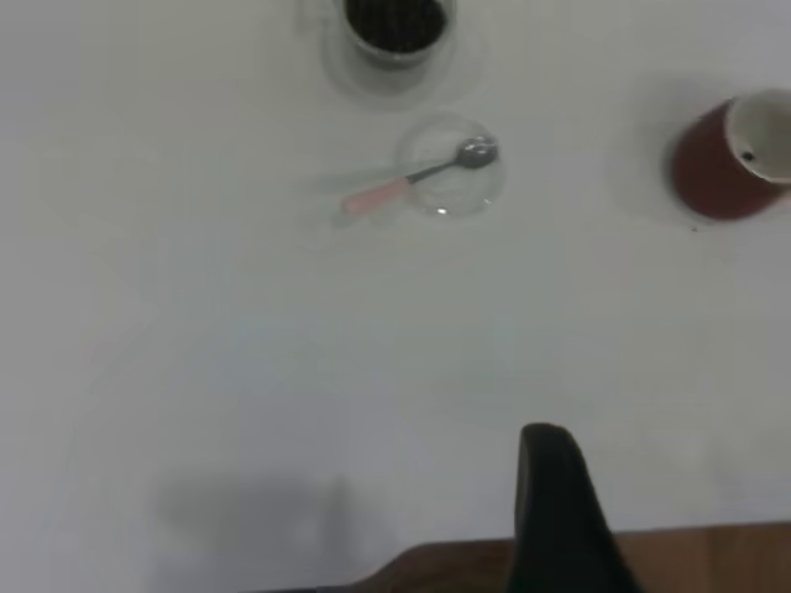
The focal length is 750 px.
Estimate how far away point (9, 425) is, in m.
0.54
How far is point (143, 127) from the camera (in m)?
0.59
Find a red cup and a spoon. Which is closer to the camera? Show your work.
Red cup: pixel (732, 159), depth ≈ 55.4 cm
Spoon: pixel (478, 151), depth ≈ 61.9 cm
Compare the depths: 55.4 < 61.9
Closer: red cup
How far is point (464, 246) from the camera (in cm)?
60.7
